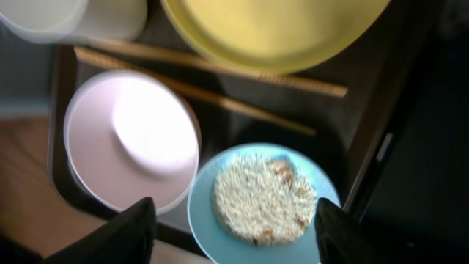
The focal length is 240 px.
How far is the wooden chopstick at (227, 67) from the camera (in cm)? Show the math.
Actual size ≈ 24.1 cm
Endpoints: (90, 40), (347, 92)
Size in pixels = sqrt((347 - 90)^2 + (92 - 40)^2) = 262 px
Distance from the camera = focal length * actual size / size in pixels = 240 * 24.1 / 262 = 22.1 cm
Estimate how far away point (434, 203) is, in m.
0.20
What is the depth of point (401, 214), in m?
0.21
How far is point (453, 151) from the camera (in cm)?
19.5
